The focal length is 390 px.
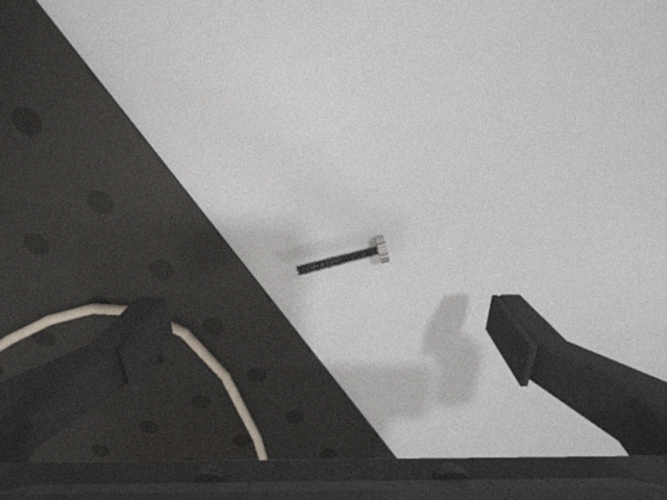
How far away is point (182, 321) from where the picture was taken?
0.479 feet

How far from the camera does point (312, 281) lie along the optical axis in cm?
14.2

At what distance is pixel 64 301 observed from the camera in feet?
0.462

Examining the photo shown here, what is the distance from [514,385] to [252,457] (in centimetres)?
12.4

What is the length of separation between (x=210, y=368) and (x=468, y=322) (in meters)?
0.105

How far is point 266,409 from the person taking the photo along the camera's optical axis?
168mm

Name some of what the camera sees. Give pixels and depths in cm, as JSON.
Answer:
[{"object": "bolt", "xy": [345, 258], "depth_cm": 13.1}]

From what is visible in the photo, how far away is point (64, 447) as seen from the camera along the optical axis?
17.5 centimetres

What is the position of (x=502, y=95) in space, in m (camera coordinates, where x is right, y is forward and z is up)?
(0.051, 0.115, 0.046)

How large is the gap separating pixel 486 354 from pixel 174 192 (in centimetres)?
13.5

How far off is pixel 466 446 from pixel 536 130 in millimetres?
146

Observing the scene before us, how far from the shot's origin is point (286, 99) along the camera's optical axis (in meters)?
0.114

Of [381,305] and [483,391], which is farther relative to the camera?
[483,391]

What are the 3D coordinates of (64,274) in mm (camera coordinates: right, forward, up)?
(-95, 136, -9)

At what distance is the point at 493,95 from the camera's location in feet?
0.377

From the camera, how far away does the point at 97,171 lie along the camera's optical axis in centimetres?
12.0

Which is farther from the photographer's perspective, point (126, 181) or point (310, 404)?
point (310, 404)

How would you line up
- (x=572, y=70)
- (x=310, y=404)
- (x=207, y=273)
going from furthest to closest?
(x=310, y=404)
(x=207, y=273)
(x=572, y=70)
